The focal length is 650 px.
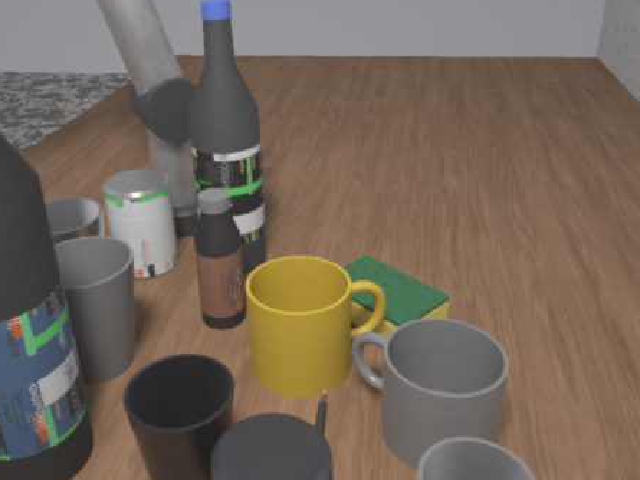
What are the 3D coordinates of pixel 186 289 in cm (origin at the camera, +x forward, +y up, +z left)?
(71.4, -5.5, 14.9)

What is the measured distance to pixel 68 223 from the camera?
2.181 feet

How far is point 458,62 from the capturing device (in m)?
1.551

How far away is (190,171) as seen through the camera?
80.3 centimetres

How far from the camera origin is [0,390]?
1.398 feet

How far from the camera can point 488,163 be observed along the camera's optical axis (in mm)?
1015

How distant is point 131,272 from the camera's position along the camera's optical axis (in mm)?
559

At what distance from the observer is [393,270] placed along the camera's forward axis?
0.686 m

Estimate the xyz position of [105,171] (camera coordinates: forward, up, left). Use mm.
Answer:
(1005, 109, 344)

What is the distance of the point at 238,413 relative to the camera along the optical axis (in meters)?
0.554

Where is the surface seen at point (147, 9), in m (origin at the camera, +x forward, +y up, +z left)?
(0.691, 0.258, 0.193)

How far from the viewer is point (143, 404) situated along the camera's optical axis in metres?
0.457
